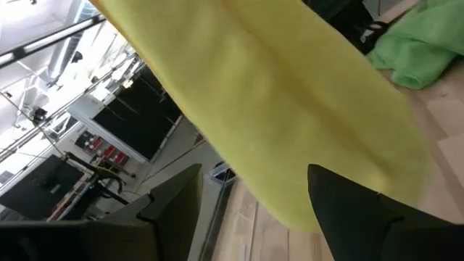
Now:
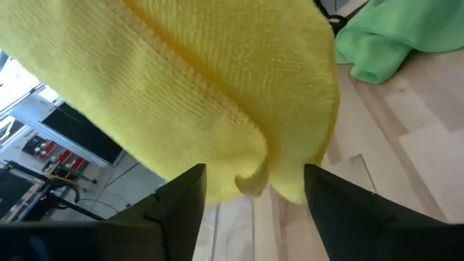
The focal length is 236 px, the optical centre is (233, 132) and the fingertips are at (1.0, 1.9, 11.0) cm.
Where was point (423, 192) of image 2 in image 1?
[460, 194]
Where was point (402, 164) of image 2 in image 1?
[439, 168]
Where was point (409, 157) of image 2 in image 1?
[447, 161]
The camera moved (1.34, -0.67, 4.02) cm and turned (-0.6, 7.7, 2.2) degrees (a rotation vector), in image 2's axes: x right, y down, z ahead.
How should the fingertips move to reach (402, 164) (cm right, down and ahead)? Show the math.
Match in image 1: (439, 168)
Lens distortion: small
Corrected for the turn = (439, 168) rotated by (0.6, -7.7, -2.2) degrees = (390, 156)
Shift in x = 390 - 402 = -12 px
Pixels from centre = 390 - 233 = 157 px
Depth = (focal length * move right - pixels from centre * move ahead) / shift = (236 * 1.34 - 157 * 4.02) / (-12) = (316.24 - 631.14) / (-12) = -314.9 / (-12) = 26.2 cm
Right of the camera = (x - centre x) * depth / focal length = (402 - 233) * 26.2 / 236 = 18.8 cm
Down from the camera = (y - centre y) * depth / focal length = (164 - 132) * 26.2 / 236 = 3.6 cm
Offset = (right, down, depth) - fingertips = (18.8, 3.6, 26.2) - (1.0, 1.9, 11.0) = (17.8, 1.7, 15.2) cm
Would the fingertips close on that exact spot? no
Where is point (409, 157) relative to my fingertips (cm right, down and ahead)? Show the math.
Match in image 1: (447, 161)
Lens distortion: small
Corrected for the turn = (447, 161) rotated by (0.6, -7.7, -2.2) degrees = (396, 149)
Shift in x = 396 - 409 = -13 px
Pixels from centre = 396 - 233 = 163 px
Depth = (focal length * move right - pixels from centre * move ahead) / shift = (236 * 1.34 - 163 * 4.02) / (-13) = (316.24 - 655.26) / (-13) = -339.02 / (-13) = 26.1 cm
Right of the camera: about 19.7 cm
Down from the camera: about 2.8 cm
Offset = (right, down, depth) - fingertips = (19.7, 2.8, 26.1) - (1.0, 1.9, 11.0) = (18.7, 0.9, 15.1) cm
Would the fingertips close on that exact spot? no
